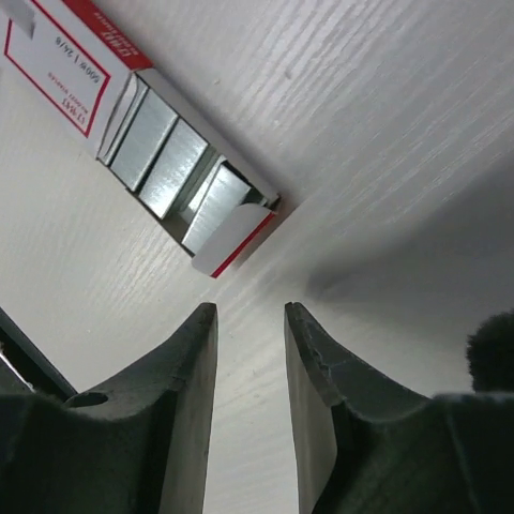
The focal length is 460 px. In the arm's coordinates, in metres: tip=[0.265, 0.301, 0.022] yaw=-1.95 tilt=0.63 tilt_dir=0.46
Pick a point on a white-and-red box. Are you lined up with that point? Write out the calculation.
White-and-red box: pixel (54, 40)
Spot straight below the gripper: (271, 288)
Gap right in the image ≈ -0.072 m
Gap up in the image ≈ 0.079 m
Image right, in the arm's axes = (cos(yaw), sin(yaw)) = (cos(-1.95), sin(-1.95)) = (-0.370, -0.929)
Image up, in the arm's axes = (-sin(yaw), cos(yaw)) = (0.929, -0.370)
Move = gap right * image right + gap up * image up = -0.072 * (-0.370, -0.929) + 0.079 * (0.929, -0.370) = (0.100, 0.038) m
New position = tip + move = (0.265, 0.301) + (0.100, 0.038) = (0.365, 0.339) m
Length of the move = sqrt(0.100^2 + 0.038^2) = 0.107 m
Lined up (within 0.02 m)? 0.107 >= 0.02, so no
